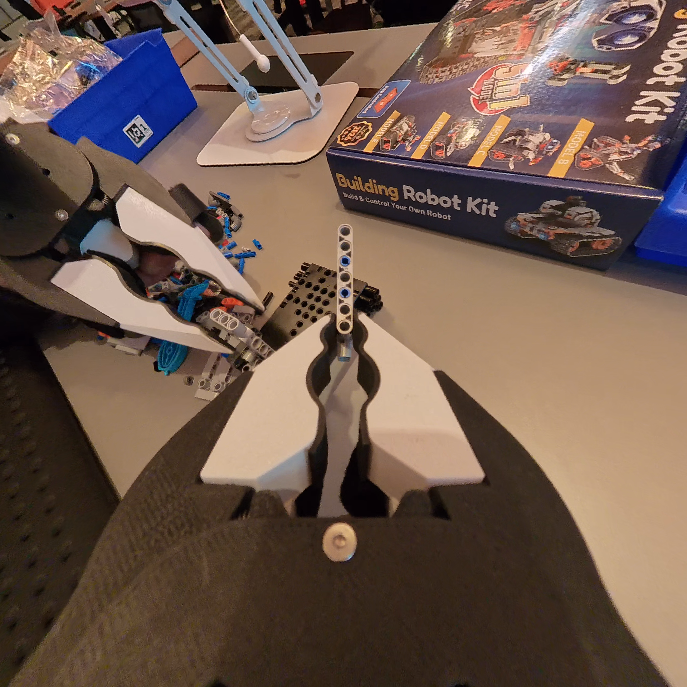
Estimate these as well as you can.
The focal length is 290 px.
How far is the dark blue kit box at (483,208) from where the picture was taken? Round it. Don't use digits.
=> twenty centimetres
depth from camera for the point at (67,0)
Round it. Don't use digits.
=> three hundred seventy-four centimetres
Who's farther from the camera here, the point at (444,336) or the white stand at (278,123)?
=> the white stand at (278,123)
